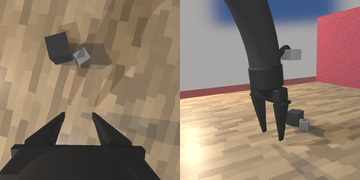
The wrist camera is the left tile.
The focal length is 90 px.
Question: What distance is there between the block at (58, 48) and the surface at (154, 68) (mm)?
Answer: about 195 millimeters

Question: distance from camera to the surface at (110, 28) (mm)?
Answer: about 192 millimeters

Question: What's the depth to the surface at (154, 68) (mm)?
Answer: about 201 millimeters

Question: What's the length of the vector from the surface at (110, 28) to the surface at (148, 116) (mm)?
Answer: about 199 millimeters

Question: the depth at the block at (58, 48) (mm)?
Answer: about 145 millimeters

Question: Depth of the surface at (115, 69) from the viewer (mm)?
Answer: about 193 millimeters

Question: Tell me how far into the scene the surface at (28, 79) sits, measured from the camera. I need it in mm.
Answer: about 175 millimeters

